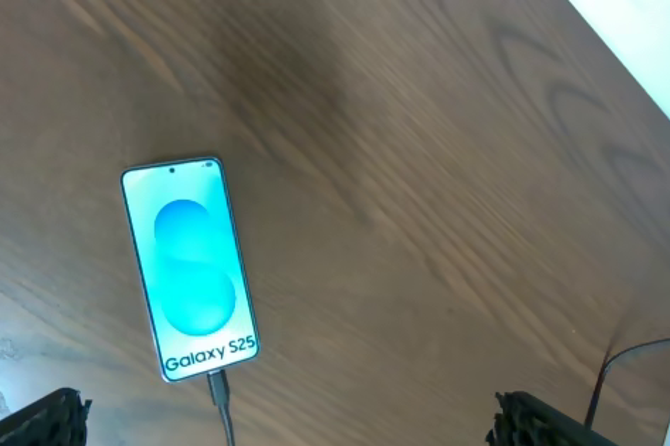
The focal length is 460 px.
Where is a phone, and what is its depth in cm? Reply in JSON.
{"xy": [174, 191], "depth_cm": 30.9}
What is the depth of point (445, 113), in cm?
41.7
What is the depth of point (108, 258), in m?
0.300
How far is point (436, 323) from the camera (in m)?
0.407
